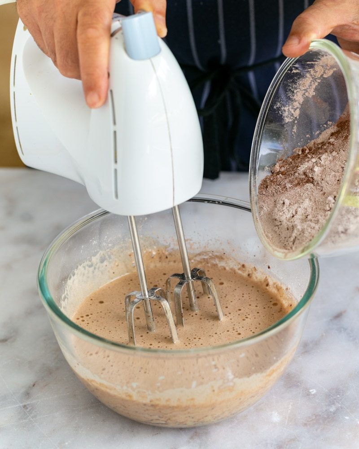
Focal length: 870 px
Input: Depth estimate for the white hand mixer at x=118, y=140, please.
Output: 63 centimeters.
Input: The glass mixing bowl at x=170, y=370 width?
Output: 21 centimeters.
Input: How long is the white hand mixer at x=118, y=140 in reality?
Output: 27 centimeters.
